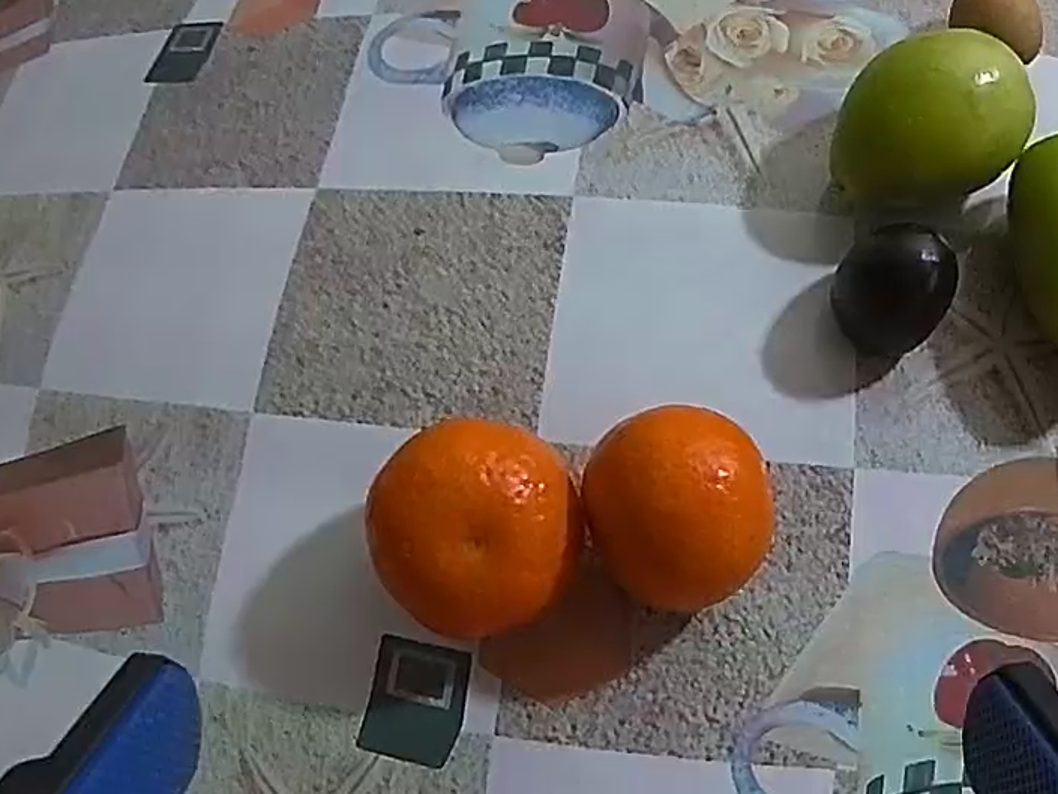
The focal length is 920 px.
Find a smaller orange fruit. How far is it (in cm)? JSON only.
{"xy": [679, 503], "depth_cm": 15.5}
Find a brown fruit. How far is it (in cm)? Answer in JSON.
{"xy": [988, 2], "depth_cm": 20.4}
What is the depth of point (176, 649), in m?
0.185
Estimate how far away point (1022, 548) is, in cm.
17.5
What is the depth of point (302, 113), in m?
0.238
